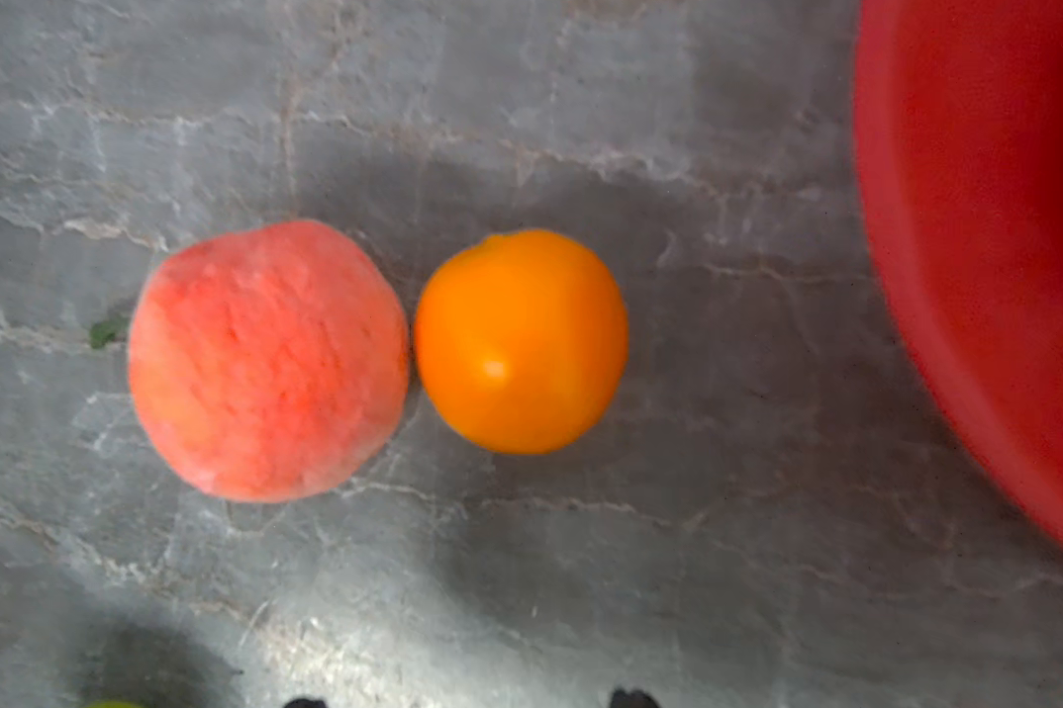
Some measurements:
If the robot clears objects from right to left in the image, which does it pick first, the orange ball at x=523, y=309 or the peach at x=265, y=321?
a) the peach b) the orange ball
b
With the camera looking straight north, which compass direction, east or west, leads from the orange ball toward the peach?
a) west b) east
a
